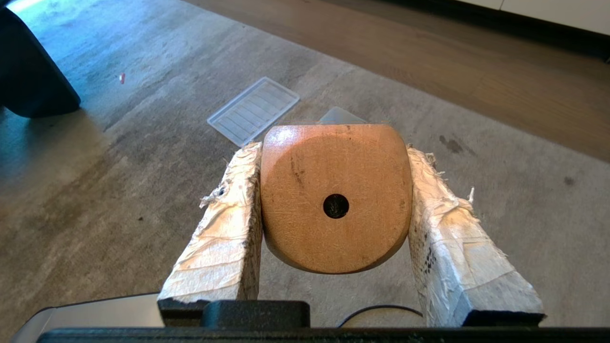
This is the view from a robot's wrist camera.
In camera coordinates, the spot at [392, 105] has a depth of 96cm.
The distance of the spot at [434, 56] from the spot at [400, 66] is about 13cm.
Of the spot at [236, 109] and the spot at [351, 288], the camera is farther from the spot at [236, 109].
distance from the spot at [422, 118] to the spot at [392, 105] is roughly 10cm
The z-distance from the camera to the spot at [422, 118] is 91cm.
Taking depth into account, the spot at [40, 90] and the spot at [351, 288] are 117cm apart.
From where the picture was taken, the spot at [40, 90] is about 101cm away.
